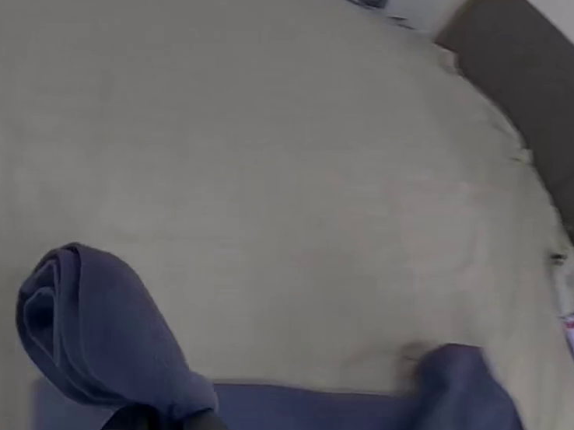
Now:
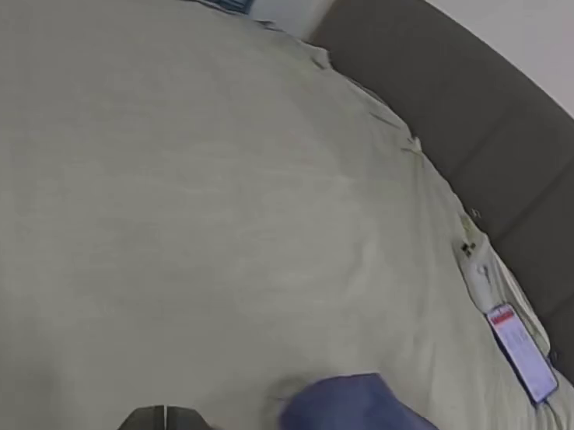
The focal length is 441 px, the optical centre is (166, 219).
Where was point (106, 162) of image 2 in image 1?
[293, 157]
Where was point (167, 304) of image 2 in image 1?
[339, 276]
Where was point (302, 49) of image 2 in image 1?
[433, 51]
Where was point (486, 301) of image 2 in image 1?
[566, 307]
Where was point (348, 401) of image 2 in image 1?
[459, 364]
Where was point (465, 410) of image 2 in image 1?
[534, 394]
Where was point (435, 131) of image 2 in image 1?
[544, 145]
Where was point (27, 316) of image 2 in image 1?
[251, 275]
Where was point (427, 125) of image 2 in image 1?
[538, 138]
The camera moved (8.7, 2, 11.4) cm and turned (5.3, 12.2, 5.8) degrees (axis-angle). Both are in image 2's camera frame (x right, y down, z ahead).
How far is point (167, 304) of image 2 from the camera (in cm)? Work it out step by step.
Same point in image 1: (339, 276)
Lens distortion: too large to triangulate
Depth: about 32.5 cm
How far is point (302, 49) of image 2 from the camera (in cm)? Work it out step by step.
Same point in image 1: (433, 51)
Lens distortion: too large to triangulate
Depth: about 103.8 cm
